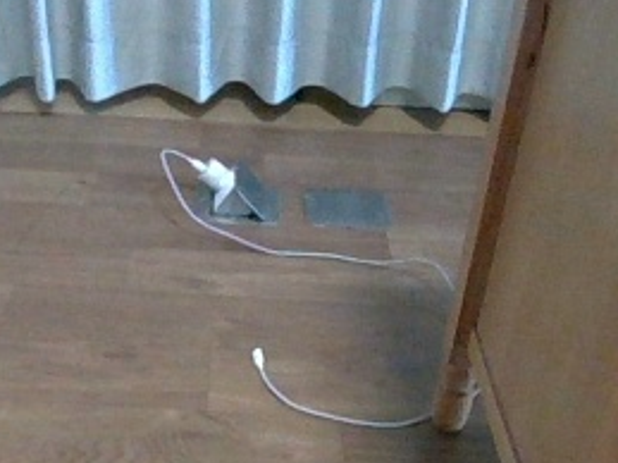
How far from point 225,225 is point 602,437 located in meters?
0.88

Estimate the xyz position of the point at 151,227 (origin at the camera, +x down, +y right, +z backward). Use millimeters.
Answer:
(-5, -221, -1324)

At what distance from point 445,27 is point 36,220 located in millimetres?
800

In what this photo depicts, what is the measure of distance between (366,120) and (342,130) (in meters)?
0.07

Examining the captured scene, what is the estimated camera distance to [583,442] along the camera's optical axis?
1.885 feet

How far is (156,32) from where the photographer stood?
168.5 centimetres

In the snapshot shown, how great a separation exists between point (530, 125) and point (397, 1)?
0.99m

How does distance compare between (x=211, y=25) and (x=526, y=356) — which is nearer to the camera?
(x=526, y=356)

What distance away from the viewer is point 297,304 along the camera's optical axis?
1.18 metres

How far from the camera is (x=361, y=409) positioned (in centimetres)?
100.8

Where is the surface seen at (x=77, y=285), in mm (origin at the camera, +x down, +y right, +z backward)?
(67, -291, -1174)

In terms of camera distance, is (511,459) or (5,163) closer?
(511,459)

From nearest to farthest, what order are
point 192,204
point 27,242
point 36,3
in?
point 27,242, point 192,204, point 36,3

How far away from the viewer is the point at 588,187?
60.8cm

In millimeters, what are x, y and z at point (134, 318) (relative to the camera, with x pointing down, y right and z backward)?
(104, -208, -1119)

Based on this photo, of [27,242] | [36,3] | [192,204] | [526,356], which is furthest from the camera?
[36,3]

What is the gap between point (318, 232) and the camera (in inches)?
53.63

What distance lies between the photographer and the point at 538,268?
2.328 ft

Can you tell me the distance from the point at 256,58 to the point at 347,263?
0.58 meters

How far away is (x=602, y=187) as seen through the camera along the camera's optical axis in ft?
1.89

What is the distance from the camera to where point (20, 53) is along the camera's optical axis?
164.5cm

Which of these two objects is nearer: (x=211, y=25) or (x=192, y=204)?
(x=192, y=204)

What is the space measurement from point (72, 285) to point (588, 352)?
75.0cm
